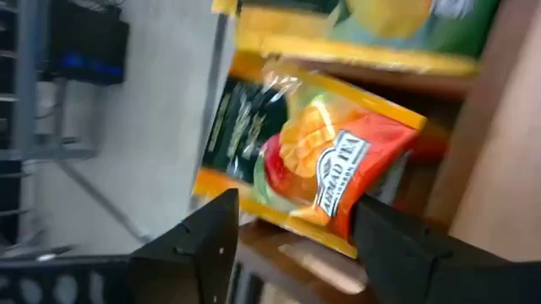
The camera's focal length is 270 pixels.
### Check which of point x=485, y=24 and point x=84, y=153 is farther from the camera.
Point x=84, y=153 is farther.

### Locate an orange sachet with one point.
x=339, y=165

